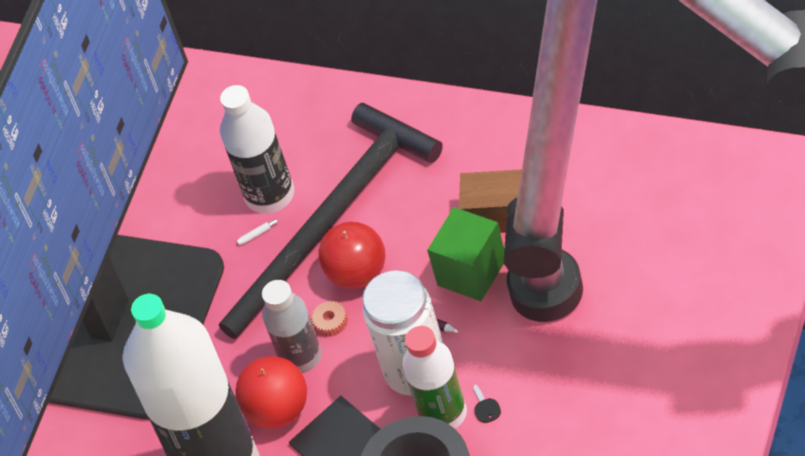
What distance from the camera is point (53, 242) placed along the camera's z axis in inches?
109.22

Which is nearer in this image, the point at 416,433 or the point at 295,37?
the point at 416,433

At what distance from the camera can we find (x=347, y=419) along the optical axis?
9.422 ft

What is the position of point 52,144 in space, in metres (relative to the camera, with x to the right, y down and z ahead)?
(-0.350, -0.083, 2.740)

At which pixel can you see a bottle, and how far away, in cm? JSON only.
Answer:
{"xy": [290, 326], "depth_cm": 285.2}

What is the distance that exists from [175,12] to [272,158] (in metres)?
0.55

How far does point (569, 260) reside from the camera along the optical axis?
290.4cm

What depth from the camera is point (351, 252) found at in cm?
292.4

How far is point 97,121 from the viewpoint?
2.83 meters

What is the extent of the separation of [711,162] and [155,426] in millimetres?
689

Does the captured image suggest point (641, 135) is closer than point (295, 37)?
Yes

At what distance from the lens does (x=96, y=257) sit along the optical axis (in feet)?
9.45

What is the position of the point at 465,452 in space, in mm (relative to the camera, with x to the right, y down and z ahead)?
(64, 227, 2775)

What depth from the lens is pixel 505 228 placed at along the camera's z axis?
297.6 centimetres

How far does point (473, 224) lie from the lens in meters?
2.91

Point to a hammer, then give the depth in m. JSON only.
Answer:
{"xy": [334, 205], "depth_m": 3.013}

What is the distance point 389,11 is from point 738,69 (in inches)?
17.04

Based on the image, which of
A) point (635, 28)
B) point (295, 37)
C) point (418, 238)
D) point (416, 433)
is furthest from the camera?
point (295, 37)

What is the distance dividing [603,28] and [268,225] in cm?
49.3
